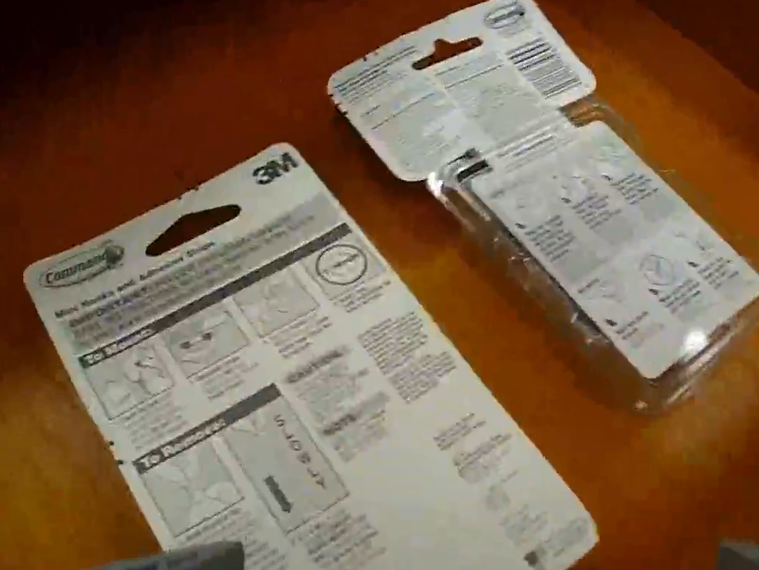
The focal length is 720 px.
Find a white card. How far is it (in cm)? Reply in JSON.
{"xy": [280, 400], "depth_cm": 20.2}
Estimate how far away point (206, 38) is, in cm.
29.4
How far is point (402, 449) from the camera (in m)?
0.200
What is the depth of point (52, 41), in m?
0.276
